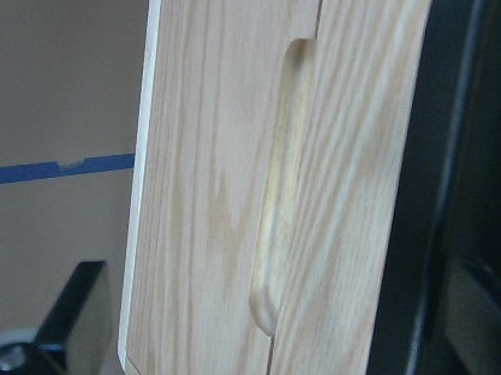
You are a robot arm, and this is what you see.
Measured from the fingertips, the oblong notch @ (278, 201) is 7.6 cm away.
